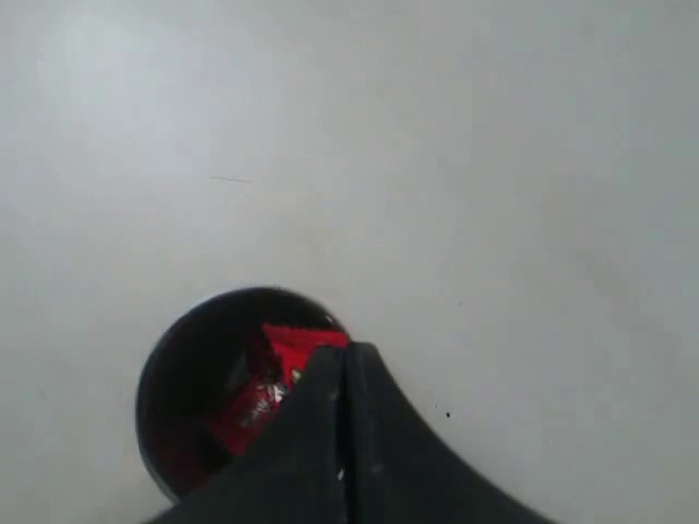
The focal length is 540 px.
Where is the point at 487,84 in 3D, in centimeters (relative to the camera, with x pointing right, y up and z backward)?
(7.1, 7.8, -27.3)

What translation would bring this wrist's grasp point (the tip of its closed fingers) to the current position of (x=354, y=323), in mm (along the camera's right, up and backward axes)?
(4, -6, -120)

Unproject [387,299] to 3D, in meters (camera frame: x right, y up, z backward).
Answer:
(0.018, -0.027, -0.243)

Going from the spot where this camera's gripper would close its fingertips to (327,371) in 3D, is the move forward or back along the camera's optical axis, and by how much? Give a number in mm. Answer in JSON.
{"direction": "back", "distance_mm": 20}

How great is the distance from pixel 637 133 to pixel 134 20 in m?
0.259

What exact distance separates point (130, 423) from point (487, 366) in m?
0.154

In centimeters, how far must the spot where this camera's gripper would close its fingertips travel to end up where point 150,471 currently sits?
7.0

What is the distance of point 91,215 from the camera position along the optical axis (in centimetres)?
25.0

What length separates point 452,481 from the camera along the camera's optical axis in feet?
0.222

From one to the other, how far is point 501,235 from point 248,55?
154 mm

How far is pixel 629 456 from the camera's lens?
0.228 meters

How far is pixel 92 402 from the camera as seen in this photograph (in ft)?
0.749

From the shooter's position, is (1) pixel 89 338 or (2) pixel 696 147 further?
(2) pixel 696 147

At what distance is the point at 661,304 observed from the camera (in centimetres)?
24.6

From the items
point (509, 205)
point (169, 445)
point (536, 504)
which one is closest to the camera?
point (169, 445)

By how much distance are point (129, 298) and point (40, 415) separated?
58mm

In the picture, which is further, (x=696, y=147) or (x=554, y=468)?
(x=696, y=147)

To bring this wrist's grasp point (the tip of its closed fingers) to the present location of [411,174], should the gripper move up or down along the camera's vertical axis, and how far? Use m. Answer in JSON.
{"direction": "up", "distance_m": 0.063}

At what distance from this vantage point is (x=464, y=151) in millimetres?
263

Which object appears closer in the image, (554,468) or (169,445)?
(169,445)

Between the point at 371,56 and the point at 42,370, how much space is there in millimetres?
211

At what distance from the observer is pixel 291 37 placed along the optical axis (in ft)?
0.910

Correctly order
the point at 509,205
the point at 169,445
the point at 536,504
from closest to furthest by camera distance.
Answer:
1. the point at 169,445
2. the point at 536,504
3. the point at 509,205

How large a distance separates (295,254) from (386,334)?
55 millimetres

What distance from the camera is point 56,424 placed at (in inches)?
8.89

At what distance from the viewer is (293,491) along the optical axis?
0.065 metres

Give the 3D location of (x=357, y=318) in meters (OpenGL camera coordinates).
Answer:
(0.005, -0.035, -0.241)
